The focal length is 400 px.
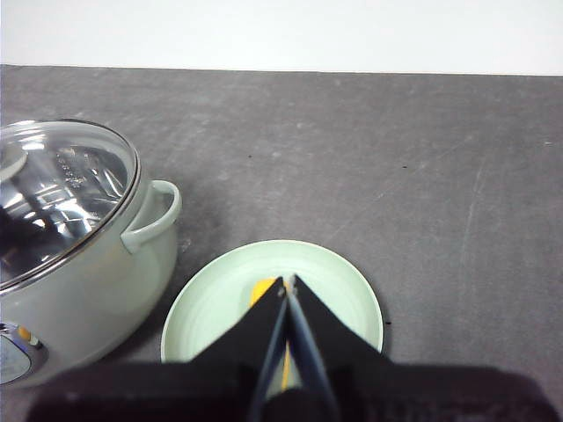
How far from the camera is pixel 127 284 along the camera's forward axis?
0.341 m

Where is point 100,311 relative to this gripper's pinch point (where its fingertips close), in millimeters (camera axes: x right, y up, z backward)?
(-153, -57, -192)

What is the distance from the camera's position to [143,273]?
35.6cm

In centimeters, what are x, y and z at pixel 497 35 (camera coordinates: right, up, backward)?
(34.5, 28.9, -65.8)

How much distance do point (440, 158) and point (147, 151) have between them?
1.440ft

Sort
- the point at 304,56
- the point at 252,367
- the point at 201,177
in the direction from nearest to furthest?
the point at 252,367 < the point at 201,177 < the point at 304,56

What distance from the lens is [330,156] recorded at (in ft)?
1.884

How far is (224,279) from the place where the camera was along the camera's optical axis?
0.418 meters

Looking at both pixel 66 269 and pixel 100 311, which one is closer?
pixel 66 269

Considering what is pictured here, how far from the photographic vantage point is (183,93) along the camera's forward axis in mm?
761

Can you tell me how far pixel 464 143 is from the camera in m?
0.566

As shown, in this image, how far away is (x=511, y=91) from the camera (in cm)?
65.3

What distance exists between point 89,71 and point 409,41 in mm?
676

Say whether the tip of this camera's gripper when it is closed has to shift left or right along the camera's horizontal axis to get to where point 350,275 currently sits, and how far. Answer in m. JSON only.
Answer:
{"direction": "right", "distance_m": 0.062}

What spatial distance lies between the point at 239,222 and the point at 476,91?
46.2cm

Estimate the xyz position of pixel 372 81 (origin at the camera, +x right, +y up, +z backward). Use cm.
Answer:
(15.3, 23.6, -72.8)

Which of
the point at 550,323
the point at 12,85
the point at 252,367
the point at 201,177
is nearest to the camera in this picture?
the point at 252,367

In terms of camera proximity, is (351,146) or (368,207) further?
(351,146)

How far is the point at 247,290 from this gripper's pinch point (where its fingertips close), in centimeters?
28.9

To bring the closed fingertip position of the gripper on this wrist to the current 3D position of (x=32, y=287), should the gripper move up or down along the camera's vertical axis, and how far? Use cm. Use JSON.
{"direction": "down", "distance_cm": 2.8}

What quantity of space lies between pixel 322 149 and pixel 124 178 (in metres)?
0.294

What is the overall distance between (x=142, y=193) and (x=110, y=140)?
0.324 feet

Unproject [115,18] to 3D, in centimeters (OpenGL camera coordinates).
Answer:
(-35.0, 38.8, -80.7)

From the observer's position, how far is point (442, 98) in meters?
0.660

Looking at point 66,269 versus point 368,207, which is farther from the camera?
point 368,207

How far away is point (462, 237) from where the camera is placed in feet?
1.452

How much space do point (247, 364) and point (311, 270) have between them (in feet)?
1.132
